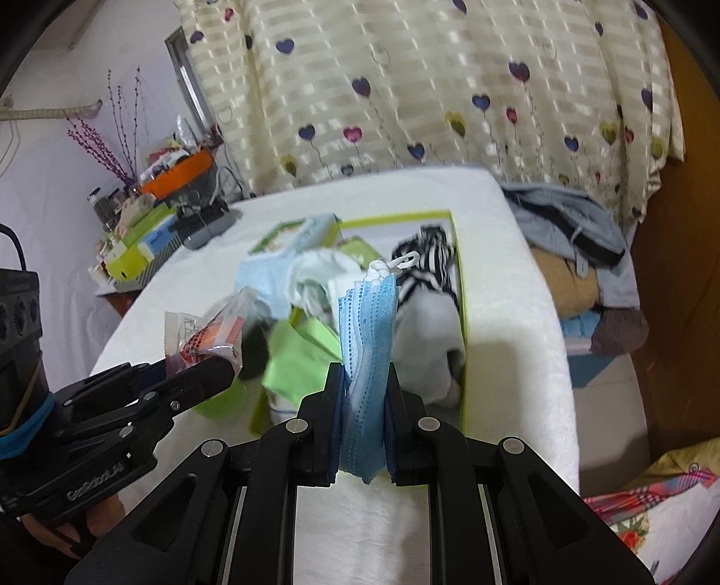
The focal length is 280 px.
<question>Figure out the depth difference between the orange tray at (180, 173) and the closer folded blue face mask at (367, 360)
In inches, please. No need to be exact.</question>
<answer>about 24 in</answer>
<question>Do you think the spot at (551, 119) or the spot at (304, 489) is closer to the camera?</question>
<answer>the spot at (304, 489)</answer>
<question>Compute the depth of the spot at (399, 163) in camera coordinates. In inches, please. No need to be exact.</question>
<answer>about 28 in</answer>
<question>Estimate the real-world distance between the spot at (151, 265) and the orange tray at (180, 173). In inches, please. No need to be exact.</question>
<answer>about 14 in</answer>
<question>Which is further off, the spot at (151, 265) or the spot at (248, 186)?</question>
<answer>the spot at (248, 186)</answer>
